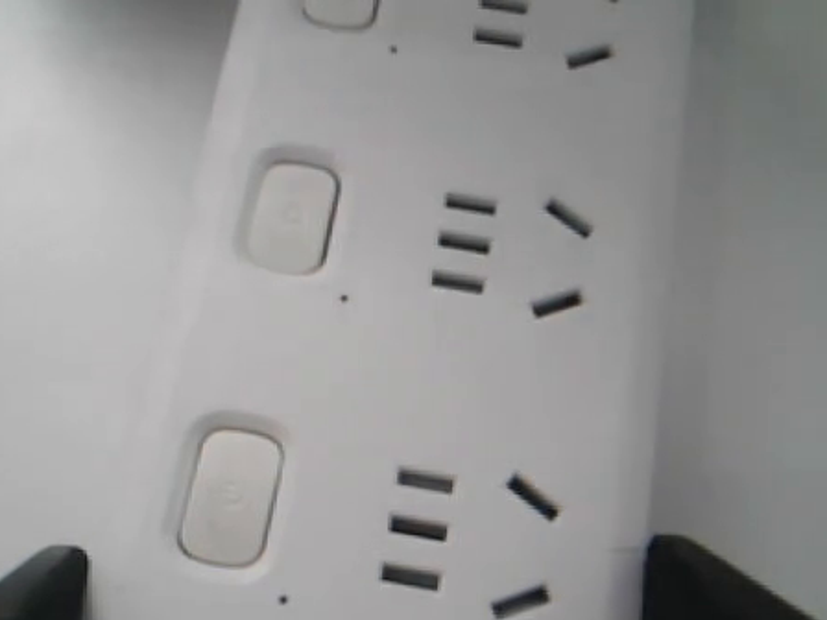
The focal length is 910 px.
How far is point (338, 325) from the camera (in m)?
0.121
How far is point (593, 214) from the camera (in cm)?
12.8
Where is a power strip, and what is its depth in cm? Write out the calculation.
Pixel: (368, 571)
Edges: (157, 367), (653, 414)
Apparent size = sqrt((653 - 157)**2 + (414 - 367)**2) = 498 px
True size ~ 6.6 cm
Depth = focal length * true size / apparent size = 910 * 6.6 / 498 = 12.1 cm
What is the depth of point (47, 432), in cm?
14.9
